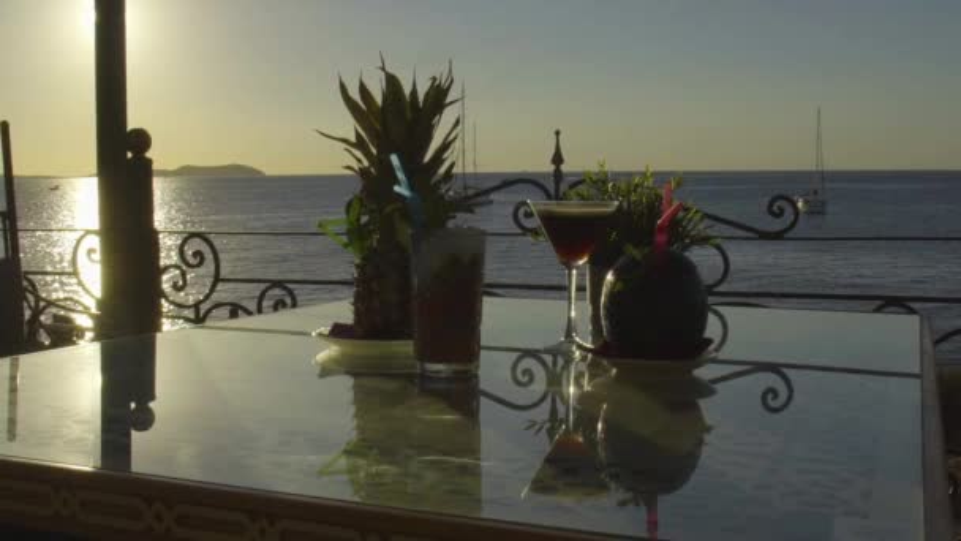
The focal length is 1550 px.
Quick one: is the pineapple under 0.06 metres wide?
A) Yes B) No
B) No
is the dark red cocktail located at (x=449, y=301) over 0.028 metres wide
A) No B) Yes
B) Yes
Pick the larger object: the martini glass located at (x=572, y=244) or the pineapple.
A) the martini glass B) the pineapple
B) the pineapple
Give the true size of the dark red cocktail located at (x=449, y=301) along its longest axis.
A) 0.32 metres B) 0.15 metres
B) 0.15 metres
how far the martini glass located at (x=572, y=244) from the dark red cocktail located at (x=449, y=301)
A) 0.10 metres B) 0.19 metres
B) 0.19 metres
